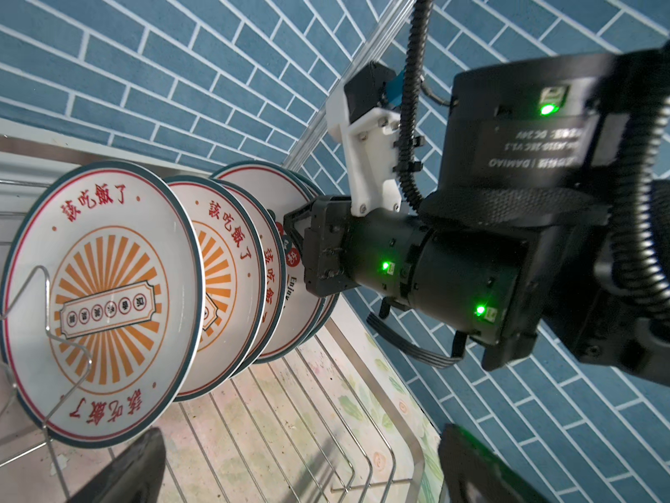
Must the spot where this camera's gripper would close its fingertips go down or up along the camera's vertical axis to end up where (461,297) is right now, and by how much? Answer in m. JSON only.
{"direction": "up", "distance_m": 0.035}

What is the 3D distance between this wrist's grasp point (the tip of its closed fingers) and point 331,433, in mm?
303

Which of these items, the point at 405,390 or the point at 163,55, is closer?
the point at 163,55

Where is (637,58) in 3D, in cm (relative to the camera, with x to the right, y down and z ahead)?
(10.6, -6.3, 12.2)

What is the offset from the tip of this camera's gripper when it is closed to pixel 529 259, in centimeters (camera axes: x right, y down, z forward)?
(9.9, -5.4, 5.1)

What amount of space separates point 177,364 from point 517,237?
0.195 m

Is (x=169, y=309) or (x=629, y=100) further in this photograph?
(x=169, y=309)

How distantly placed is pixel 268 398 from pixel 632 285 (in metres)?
0.310

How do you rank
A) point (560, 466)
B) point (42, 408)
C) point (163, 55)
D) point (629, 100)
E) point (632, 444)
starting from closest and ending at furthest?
point (629, 100)
point (42, 408)
point (163, 55)
point (632, 444)
point (560, 466)

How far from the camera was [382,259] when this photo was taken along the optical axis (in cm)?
18.9

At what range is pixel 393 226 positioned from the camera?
0.193 metres

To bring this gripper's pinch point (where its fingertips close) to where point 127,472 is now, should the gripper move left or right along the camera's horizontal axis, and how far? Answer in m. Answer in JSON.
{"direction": "left", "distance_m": 0.040}

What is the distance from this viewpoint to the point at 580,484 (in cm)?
54.0

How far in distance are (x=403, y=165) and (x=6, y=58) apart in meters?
0.487

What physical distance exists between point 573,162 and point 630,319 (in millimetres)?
68

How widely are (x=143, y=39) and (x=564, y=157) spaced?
518mm

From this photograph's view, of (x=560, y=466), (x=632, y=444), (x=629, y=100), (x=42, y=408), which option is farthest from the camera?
(x=560, y=466)

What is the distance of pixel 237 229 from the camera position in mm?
230

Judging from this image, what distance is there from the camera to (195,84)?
19.23 inches

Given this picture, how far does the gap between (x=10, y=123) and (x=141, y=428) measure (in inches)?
16.79

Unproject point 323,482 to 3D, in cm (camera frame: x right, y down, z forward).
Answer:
(-1.4, 25.2, 31.0)

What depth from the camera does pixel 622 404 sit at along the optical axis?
1.702 ft

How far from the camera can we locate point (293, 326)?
27.6 cm

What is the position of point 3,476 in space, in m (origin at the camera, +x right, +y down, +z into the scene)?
(-0.222, 0.139, 0.150)

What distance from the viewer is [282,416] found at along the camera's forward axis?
0.311 metres

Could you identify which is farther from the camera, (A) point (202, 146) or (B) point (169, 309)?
(A) point (202, 146)

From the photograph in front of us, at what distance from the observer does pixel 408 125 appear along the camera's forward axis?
0.191 m
